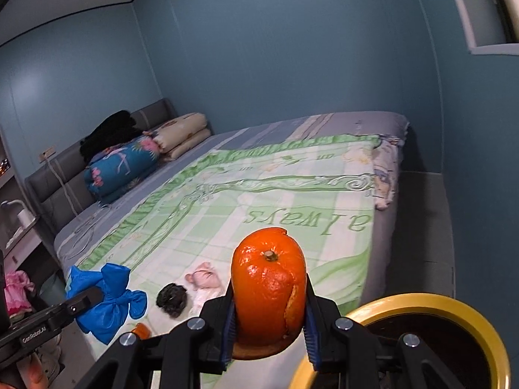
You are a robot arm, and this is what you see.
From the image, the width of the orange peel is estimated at 3.2cm.
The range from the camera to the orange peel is 9.2cm.
